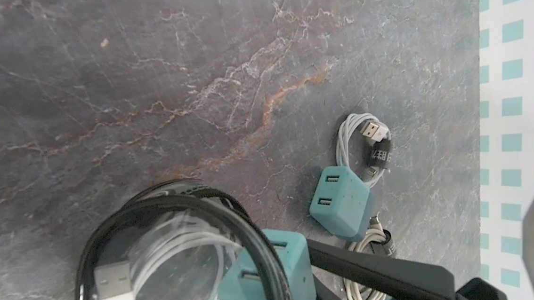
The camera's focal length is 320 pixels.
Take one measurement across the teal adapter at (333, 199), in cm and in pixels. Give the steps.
Actual size ≈ 4.7 cm
Edges: (314, 192), (370, 212)
Size in the image = √((370 − 314)² + (212 − 192)²) = 59 px
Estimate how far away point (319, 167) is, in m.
0.249
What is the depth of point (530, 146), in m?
0.553
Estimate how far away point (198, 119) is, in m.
0.173
